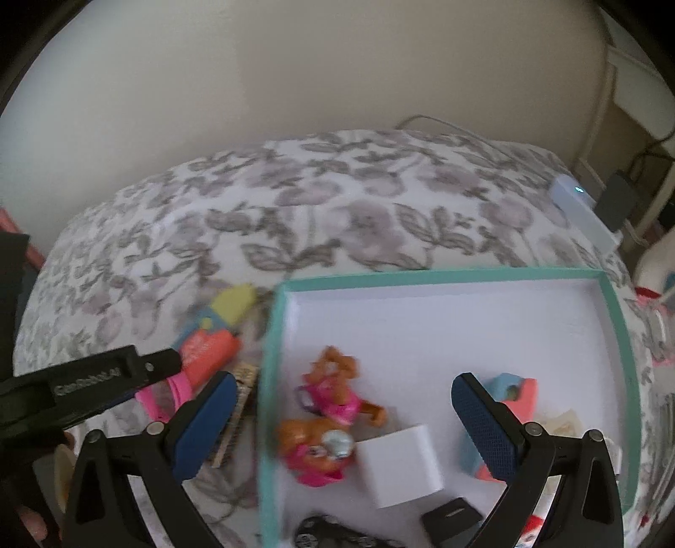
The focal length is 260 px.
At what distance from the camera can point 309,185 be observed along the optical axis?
10.85 inches

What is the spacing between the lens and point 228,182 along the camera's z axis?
307mm

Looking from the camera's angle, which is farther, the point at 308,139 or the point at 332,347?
the point at 308,139

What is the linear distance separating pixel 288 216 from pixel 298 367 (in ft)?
0.50

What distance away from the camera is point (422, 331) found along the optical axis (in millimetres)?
180

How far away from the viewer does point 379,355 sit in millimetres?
175

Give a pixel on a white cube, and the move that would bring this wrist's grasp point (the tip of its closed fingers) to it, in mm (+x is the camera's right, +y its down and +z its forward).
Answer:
(401, 466), offset (31, 54, -14)

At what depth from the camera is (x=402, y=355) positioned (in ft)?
0.57

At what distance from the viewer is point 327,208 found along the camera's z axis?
0.825 feet

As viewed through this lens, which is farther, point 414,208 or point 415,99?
point 415,99

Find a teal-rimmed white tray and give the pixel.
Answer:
(612,321)

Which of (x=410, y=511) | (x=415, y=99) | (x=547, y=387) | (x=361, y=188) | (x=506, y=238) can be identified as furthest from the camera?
(x=415, y=99)

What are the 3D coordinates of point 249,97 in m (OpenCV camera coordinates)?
(-0.148, -0.322, 0.307)

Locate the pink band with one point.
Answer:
(179, 390)

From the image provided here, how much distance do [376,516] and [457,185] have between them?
31.6cm

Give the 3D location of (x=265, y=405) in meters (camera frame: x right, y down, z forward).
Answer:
(-0.045, 0.065, 0.141)

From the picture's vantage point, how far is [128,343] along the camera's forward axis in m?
0.21

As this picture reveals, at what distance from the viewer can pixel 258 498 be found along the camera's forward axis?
136 mm

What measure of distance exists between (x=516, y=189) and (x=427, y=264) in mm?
180

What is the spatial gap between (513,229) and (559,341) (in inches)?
4.79
